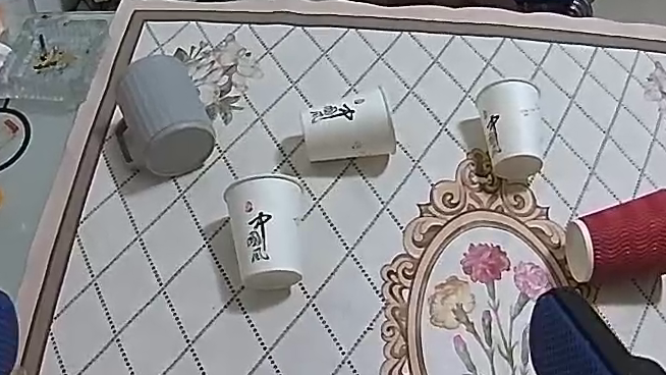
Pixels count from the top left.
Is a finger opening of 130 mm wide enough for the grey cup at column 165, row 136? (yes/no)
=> Yes
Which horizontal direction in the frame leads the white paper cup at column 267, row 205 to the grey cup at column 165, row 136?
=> left
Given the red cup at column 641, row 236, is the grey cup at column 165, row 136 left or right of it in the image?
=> left
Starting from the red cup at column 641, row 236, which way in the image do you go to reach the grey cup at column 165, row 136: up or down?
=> up
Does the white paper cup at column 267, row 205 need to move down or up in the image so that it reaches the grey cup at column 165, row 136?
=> up
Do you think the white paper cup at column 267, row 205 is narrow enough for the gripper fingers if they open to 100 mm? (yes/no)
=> Yes
